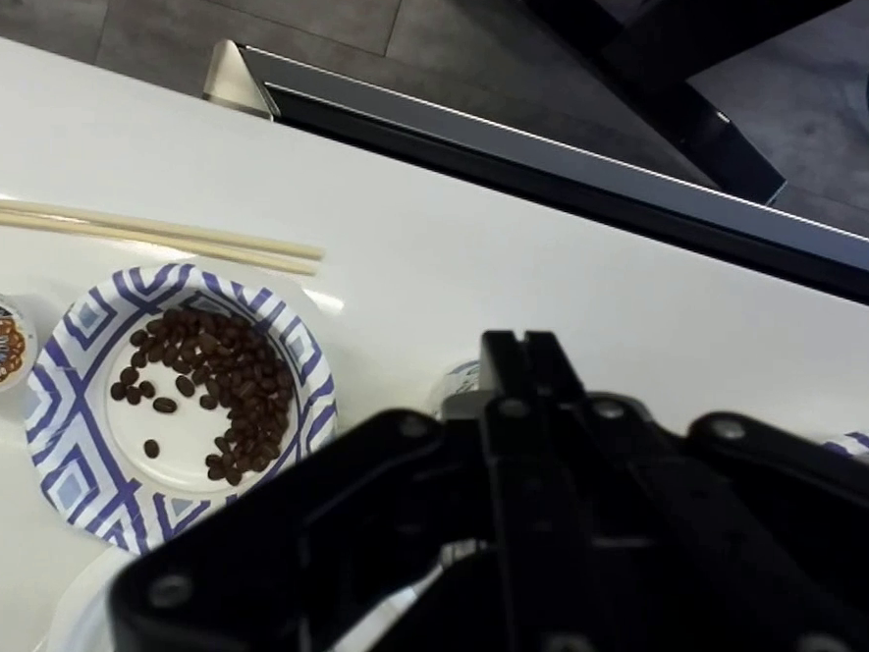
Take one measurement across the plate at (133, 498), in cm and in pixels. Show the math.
Actual span ≈ 14.9 cm
Edges: (38, 471), (294, 312)
Span in pixels = √((294 − 38)² + (471 − 312)²) = 301 px
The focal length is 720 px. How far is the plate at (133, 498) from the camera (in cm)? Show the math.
Depth = focal length × actual span ÷ span in pixels = 720 × 14.9 ÷ 301 = 35.6 cm
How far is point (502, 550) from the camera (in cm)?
8.5
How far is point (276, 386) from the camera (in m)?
0.379
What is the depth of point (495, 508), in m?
0.094
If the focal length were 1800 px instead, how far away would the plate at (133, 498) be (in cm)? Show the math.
Depth = focal length × actual span ÷ span in pixels = 1800 × 14.9 ÷ 301 = 89.1 cm
